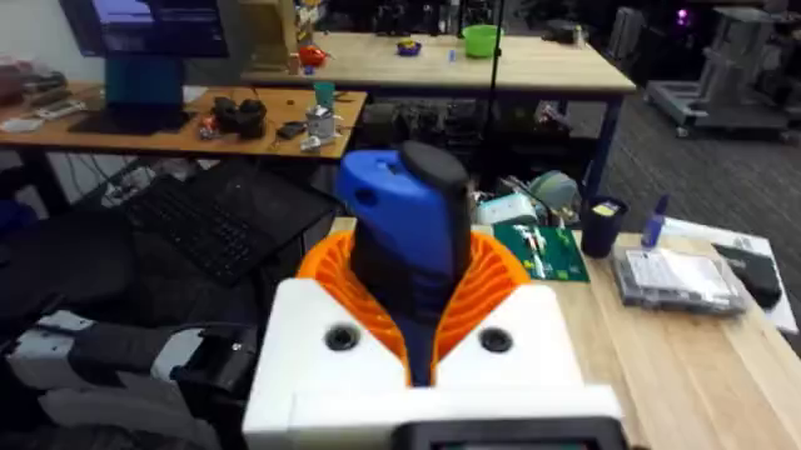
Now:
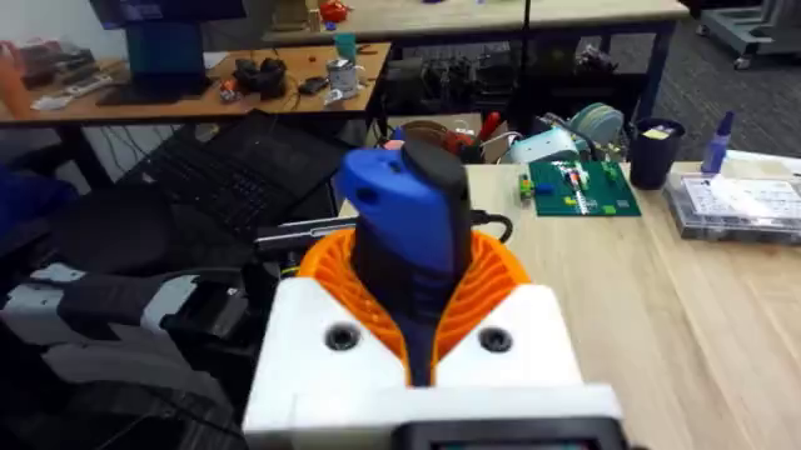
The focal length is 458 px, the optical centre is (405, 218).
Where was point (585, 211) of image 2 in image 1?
[541, 275]
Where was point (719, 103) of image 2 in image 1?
[661, 167]
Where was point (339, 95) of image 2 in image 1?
[317, 142]
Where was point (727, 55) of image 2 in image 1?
[669, 123]
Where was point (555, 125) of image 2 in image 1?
[516, 189]
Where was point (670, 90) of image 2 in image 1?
[619, 151]
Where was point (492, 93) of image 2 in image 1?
[458, 143]
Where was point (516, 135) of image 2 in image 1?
[481, 195]
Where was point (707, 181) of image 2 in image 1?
[645, 255]
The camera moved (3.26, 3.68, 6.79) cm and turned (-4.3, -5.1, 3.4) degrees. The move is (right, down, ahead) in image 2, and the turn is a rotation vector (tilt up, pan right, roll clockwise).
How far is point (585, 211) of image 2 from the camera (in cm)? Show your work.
Match in image 1: (541, 275)
Lens distortion: small
Corrected for the turn = (541, 275) rotated by (4.3, 5.1, -3.4) degrees = (588, 232)
Disparity in y = 232 - 211 = 21 px
Pixels from centre = 232 - 218 = 14 px
Depth = (focal length · move down - pixels from centre · move ahead) / disparity = (458 · 3.68 - 14 · 6.79) / 21 = (1685.44 - 95.06) / 21 = 1590.38 / 21 = 75.7 cm
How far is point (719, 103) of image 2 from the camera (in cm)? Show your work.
Match in image 1: (661, 167)
Lens distortion: small
Corrected for the turn = (661, 167) rotated by (4.3, 5.1, -3.4) degrees = (716, 110)
Disparity in y = 110 - 103 = 7 px, too small to triangulate
Depth by eye ≈ 292.0 cm
